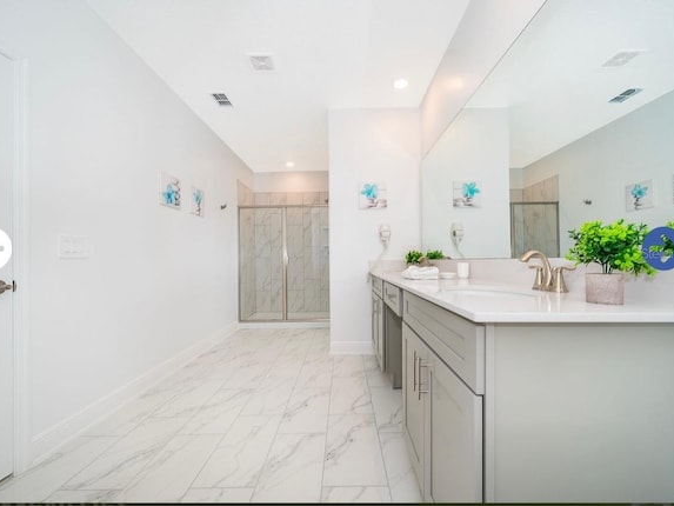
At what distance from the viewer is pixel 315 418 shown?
1911 millimetres

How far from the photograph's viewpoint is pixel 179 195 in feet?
9.59

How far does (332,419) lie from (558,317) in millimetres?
1540

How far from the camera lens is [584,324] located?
773mm

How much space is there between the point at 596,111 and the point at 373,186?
217 centimetres

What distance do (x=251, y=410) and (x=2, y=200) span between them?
5.62 feet

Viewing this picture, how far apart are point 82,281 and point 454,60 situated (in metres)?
2.85

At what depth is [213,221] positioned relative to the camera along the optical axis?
3792mm

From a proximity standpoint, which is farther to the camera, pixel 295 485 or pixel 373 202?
pixel 373 202

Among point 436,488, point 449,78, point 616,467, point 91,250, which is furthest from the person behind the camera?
point 449,78

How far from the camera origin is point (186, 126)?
3060mm

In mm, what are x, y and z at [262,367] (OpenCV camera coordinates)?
(-688, 1053, 2847)

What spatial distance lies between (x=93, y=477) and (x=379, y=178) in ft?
9.93

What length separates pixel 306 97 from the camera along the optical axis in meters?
3.02

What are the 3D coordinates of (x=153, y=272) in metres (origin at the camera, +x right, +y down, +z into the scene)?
(-1.52, 0.16, 2.52)

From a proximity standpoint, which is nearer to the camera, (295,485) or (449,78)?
(295,485)

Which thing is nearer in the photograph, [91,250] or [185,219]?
[91,250]

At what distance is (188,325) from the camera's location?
309 centimetres

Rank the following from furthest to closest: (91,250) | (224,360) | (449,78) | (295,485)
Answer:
(224,360), (449,78), (91,250), (295,485)

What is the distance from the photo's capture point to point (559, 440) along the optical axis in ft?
2.50

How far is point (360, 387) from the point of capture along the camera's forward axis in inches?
93.9

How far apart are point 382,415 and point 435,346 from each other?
3.66 ft

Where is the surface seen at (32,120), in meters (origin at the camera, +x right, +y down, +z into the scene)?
(-1.51, -0.65, 1.48)
